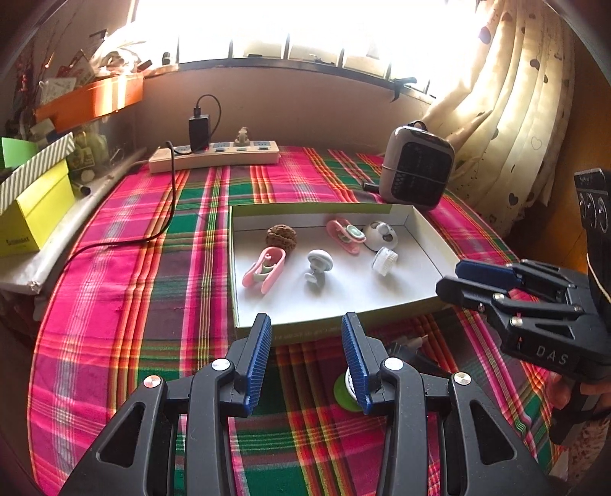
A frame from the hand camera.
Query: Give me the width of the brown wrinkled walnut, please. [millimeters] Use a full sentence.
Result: To grasp the brown wrinkled walnut, the gripper must open about 31mm.
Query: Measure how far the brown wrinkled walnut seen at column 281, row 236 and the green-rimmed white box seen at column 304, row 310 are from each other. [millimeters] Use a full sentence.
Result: The vector from the brown wrinkled walnut seen at column 281, row 236 to the green-rimmed white box seen at column 304, row 310 has a length of 74mm.
